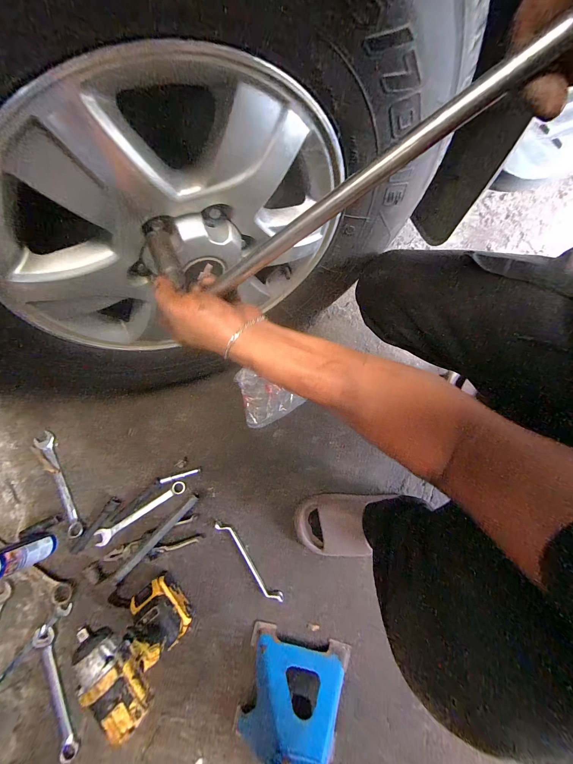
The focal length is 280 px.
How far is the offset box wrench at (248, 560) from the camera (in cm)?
61.4
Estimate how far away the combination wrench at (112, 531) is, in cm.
63.7
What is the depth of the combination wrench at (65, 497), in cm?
65.3
